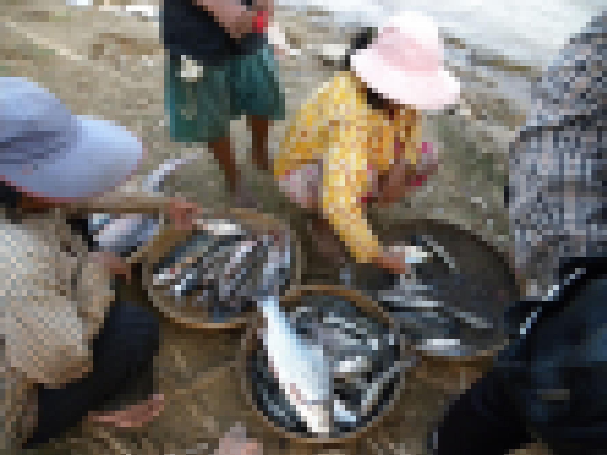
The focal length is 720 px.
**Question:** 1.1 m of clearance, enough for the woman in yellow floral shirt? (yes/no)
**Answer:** Yes

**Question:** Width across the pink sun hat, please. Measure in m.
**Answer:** 0.31

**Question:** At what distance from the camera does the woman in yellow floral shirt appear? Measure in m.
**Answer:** 2.32

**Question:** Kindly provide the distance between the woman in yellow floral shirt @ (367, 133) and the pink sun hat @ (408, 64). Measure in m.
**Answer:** 0.27

